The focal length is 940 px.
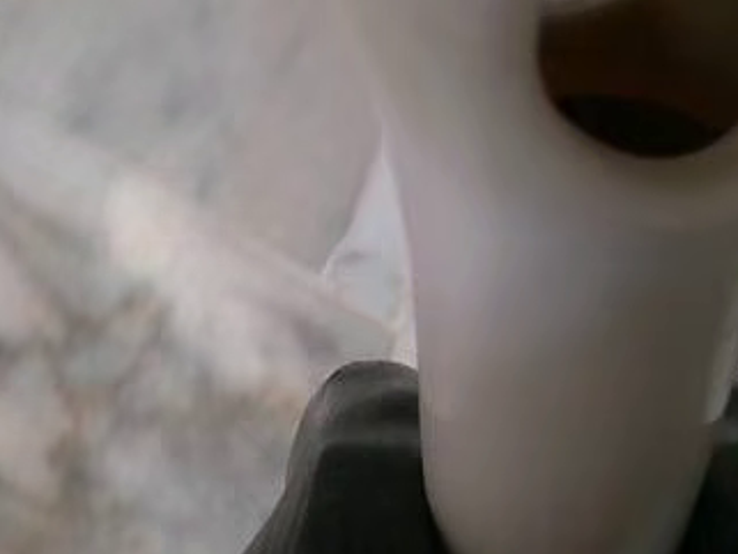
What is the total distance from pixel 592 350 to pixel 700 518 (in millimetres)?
22

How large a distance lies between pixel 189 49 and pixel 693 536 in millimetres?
627

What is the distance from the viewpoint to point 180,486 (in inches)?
25.52

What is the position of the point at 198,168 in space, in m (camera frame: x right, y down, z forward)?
(-0.112, -0.072, 0.653)

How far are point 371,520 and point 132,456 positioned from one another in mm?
618

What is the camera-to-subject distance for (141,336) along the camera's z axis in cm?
65.5

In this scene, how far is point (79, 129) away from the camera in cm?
66.2

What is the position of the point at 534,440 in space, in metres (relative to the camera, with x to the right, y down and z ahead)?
(0.010, 0.010, 0.058)

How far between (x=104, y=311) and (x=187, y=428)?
0.097 meters

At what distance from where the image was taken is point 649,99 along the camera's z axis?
6.6 cm

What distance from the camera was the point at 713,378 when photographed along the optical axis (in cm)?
5.9

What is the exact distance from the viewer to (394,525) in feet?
0.216

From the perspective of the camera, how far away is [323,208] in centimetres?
64.3

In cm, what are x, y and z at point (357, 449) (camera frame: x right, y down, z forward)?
(-0.1, 1.4, 7.3)

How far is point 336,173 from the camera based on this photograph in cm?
64.3

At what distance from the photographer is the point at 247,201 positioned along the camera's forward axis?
0.649 metres

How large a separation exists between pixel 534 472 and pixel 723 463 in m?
0.021

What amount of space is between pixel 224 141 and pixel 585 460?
24.08 inches
